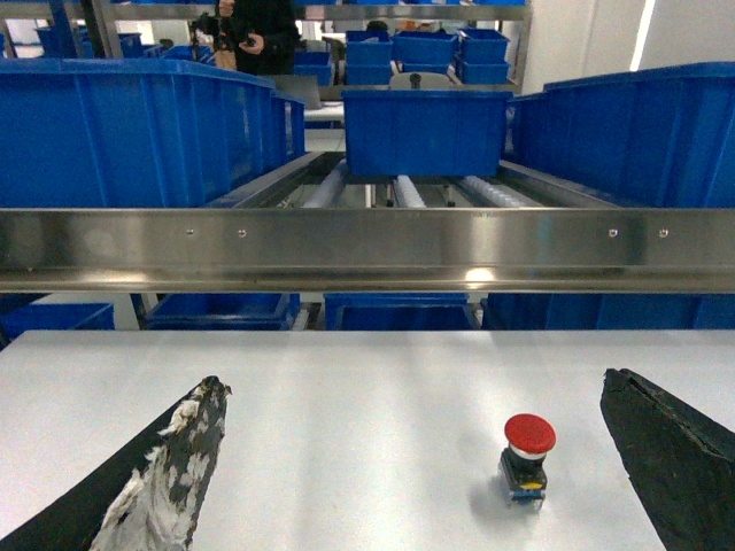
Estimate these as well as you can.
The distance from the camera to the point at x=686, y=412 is 81 millimetres.
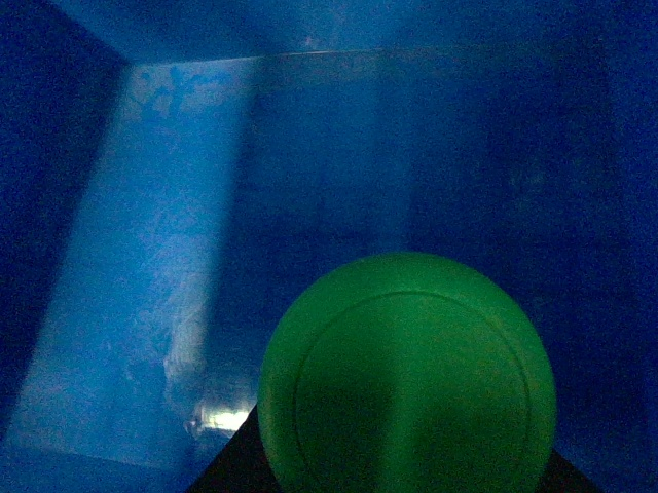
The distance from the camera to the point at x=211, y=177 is 298 millimetres.
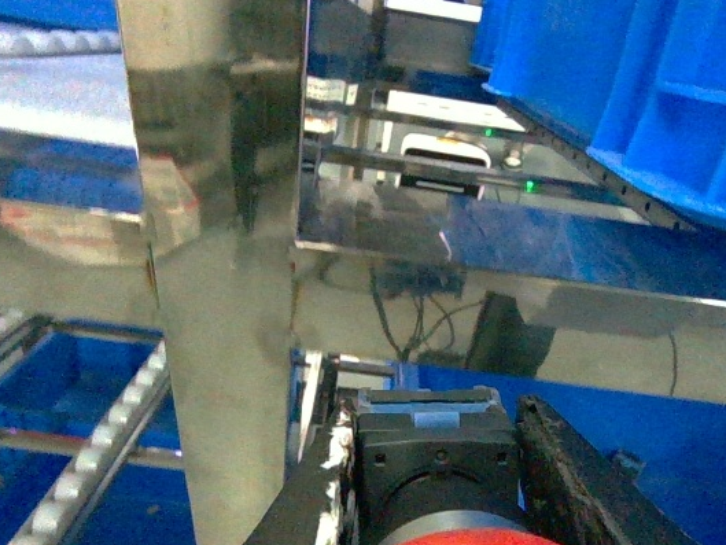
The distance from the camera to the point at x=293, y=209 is 147 millimetres.
